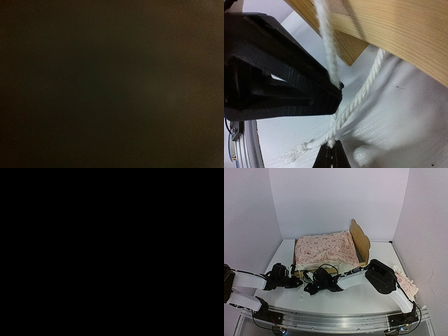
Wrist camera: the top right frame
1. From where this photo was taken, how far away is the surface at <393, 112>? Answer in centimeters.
8.7 centimeters
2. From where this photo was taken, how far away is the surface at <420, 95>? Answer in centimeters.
7.9 centimeters
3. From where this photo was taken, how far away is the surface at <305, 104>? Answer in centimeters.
6.5 centimeters
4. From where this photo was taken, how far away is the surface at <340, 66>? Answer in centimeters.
13.1 centimeters
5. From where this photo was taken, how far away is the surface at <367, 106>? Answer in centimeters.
10.0 centimeters
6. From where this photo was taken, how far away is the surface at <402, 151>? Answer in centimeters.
7.1 centimeters
